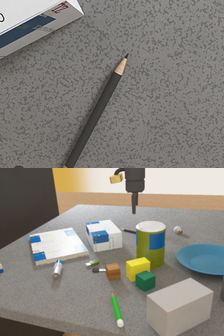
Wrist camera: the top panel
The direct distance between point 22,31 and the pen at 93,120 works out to 3.2 in.
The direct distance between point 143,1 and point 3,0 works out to 3.8 in.
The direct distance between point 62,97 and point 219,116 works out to 5.2 in.
